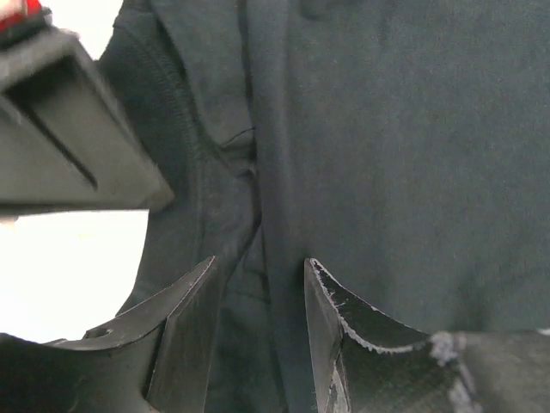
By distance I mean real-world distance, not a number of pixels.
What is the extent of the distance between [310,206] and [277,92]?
0.055 m

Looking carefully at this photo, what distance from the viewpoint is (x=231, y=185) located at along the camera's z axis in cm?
16.7

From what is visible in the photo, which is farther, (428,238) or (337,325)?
(428,238)

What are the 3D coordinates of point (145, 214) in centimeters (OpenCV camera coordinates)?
(-7.0, 0.3, 17.4)

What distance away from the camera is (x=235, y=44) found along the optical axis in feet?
0.512

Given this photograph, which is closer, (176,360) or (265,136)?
(176,360)

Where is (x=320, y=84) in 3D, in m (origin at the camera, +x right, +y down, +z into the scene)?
(0.019, -0.059, 0.158)

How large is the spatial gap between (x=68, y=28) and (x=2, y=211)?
112 millimetres

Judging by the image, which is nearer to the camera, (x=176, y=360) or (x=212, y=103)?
(x=176, y=360)

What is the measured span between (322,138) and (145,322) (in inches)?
4.44

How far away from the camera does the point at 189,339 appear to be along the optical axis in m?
0.090

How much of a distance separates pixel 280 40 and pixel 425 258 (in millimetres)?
123

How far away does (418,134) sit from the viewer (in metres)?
0.157

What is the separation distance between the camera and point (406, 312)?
16.1cm

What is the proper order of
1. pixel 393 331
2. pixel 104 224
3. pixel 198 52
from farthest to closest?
pixel 104 224 > pixel 198 52 > pixel 393 331

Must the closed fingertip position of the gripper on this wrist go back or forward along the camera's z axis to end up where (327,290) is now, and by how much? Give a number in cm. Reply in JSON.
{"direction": "back", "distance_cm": 4.5}

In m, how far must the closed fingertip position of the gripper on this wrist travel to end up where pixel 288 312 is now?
0.031

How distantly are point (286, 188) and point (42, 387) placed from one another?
0.408ft

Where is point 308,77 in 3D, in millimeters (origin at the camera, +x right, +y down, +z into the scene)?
(13, -62, 158)

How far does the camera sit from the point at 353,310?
0.289 feet

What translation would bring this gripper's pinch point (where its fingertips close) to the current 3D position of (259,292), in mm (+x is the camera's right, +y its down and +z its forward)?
(-2, 16, 17)

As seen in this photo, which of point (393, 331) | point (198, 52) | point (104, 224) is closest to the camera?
point (393, 331)

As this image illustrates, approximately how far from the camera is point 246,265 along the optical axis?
16.6cm

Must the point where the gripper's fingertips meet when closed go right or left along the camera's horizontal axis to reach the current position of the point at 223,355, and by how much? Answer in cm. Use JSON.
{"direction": "left", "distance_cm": 2.1}

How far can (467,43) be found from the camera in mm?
152

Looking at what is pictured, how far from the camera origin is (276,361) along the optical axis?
0.168m

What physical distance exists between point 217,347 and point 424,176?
0.431 feet
